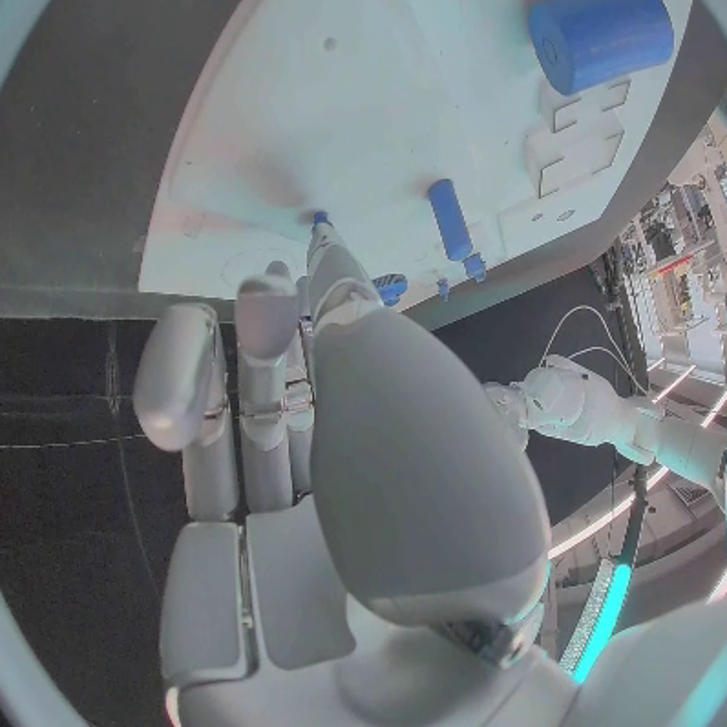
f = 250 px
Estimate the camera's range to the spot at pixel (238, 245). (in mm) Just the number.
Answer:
155
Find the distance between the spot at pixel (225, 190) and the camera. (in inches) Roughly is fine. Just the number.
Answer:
4
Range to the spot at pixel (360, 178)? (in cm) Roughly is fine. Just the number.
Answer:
13
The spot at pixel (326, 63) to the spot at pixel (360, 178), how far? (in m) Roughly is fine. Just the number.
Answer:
0.06
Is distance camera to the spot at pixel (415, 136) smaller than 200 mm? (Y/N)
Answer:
Y
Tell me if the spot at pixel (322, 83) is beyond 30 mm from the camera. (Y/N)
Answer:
Y
